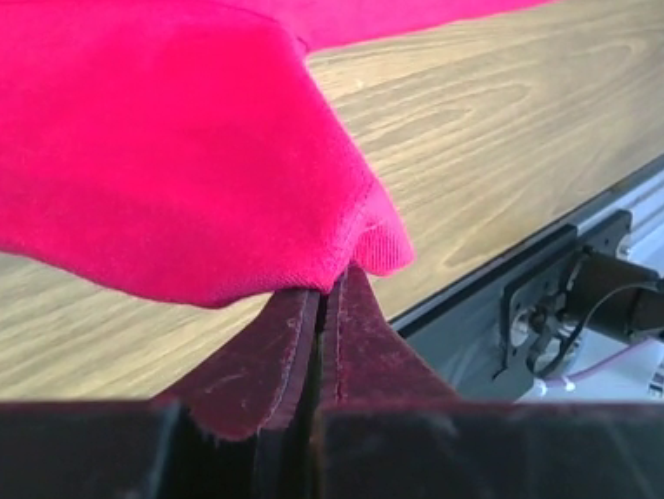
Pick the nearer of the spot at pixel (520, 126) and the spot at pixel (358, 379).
The spot at pixel (358, 379)
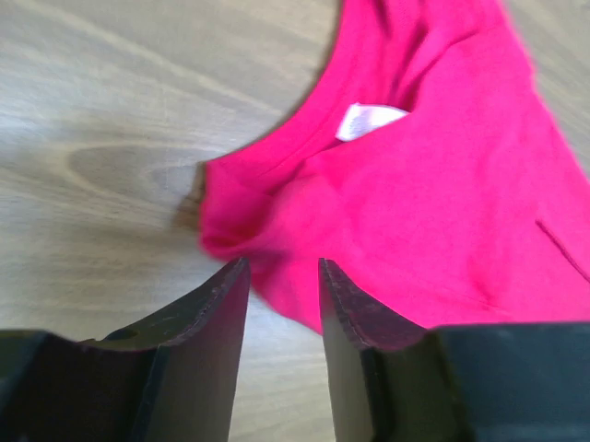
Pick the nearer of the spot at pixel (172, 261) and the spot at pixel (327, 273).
The spot at pixel (327, 273)
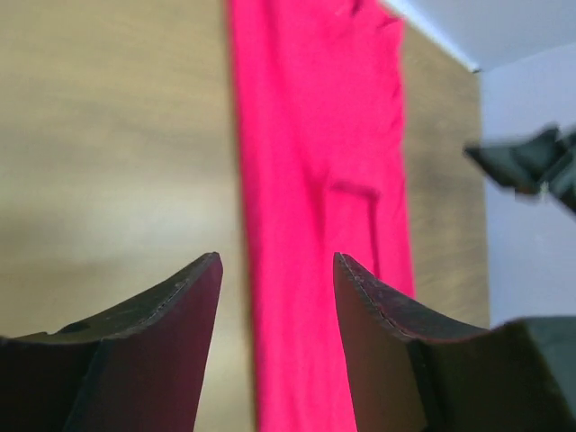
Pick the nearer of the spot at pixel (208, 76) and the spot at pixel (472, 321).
The spot at pixel (208, 76)
